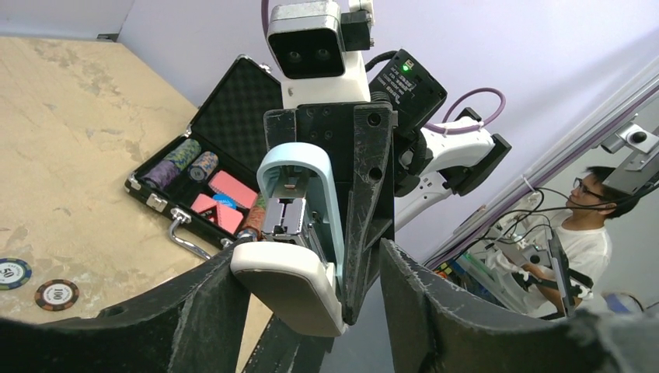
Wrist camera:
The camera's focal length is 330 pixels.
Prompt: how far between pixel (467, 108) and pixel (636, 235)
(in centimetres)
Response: 275.3 cm

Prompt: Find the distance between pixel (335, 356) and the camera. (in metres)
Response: That's 0.589 m.

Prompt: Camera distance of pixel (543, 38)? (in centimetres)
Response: 71.6 cm, roughly.

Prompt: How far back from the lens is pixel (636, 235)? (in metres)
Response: The depth is 2.398 m.

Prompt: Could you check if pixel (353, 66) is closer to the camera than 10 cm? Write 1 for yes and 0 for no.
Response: 0

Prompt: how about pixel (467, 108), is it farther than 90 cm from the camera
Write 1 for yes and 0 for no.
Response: 0

